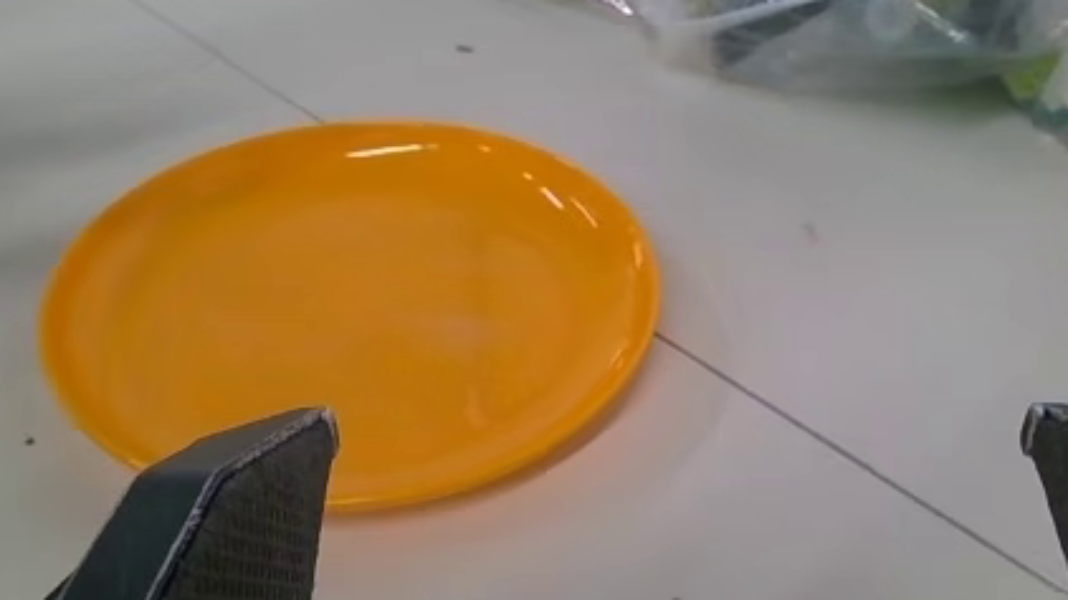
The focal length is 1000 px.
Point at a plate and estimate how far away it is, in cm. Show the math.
Location: (347, 302)
Edge pixels: (39, 317), (659, 317)
Apparent size = 659 − 39 = 620 px
Real size ≈ 20.0 cm
Depth = focal length × real size ÷ apparent size = 1000 × 20.0 ÷ 620 = 32.3 cm
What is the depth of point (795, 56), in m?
0.450
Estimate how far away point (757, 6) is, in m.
0.443
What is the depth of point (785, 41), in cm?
44.6
